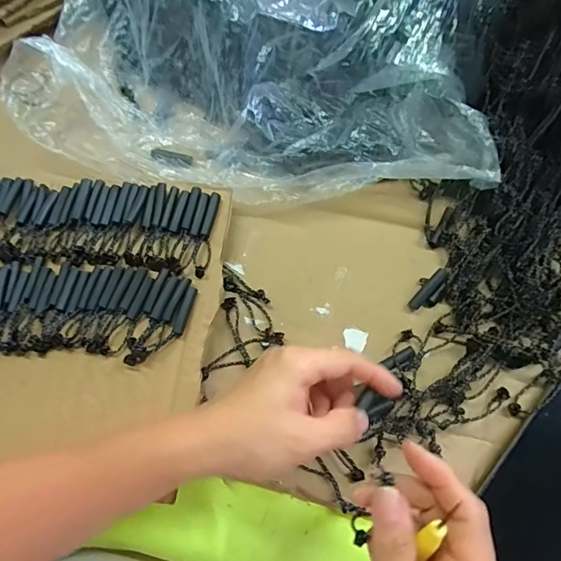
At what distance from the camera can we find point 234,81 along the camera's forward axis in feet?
1.192

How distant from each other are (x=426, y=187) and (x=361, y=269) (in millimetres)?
93

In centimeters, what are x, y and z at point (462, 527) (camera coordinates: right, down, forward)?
(8.6, 11.8, 20.6)

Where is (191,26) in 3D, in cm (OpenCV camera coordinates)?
(-7.2, -19.9, 36.5)

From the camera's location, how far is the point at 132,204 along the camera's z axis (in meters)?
0.374

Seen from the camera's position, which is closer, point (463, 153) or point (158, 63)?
point (463, 153)

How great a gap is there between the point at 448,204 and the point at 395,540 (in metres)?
0.276

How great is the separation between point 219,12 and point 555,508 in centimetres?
42.7

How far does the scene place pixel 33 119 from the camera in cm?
40.2

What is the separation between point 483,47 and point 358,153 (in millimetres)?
127

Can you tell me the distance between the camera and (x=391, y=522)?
0.216 meters

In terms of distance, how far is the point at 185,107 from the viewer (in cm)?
41.7

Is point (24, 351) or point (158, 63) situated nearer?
point (24, 351)

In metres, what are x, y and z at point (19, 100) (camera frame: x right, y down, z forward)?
(-0.237, -0.161, 0.401)

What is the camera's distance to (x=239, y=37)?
347 millimetres

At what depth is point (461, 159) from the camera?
14.33 inches

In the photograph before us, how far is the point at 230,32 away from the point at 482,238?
25.0 centimetres

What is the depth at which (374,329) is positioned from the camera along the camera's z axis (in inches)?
14.09

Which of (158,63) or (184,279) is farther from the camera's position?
(158,63)

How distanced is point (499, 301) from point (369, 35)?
225 millimetres

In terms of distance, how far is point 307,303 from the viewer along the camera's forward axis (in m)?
0.369
